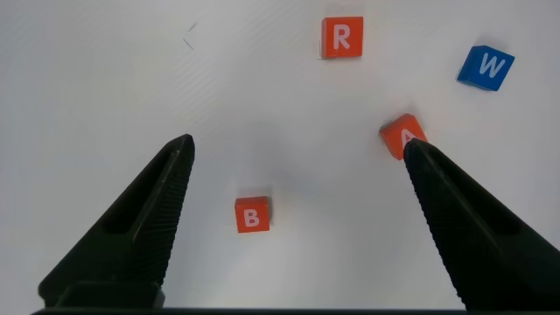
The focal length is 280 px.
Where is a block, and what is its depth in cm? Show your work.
Pixel: (488, 62)
Edge pixels: (466, 60), (504, 76)
Apparent size = √((504 − 466)² + (76 − 60)²) = 41 px
Real size ≈ 3.3 cm
Depth = focal length × real size ÷ apparent size = 280 × 3.3 ÷ 41 = 22.5 cm
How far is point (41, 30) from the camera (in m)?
0.22
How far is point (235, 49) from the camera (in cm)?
23.2
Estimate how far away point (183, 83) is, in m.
0.24
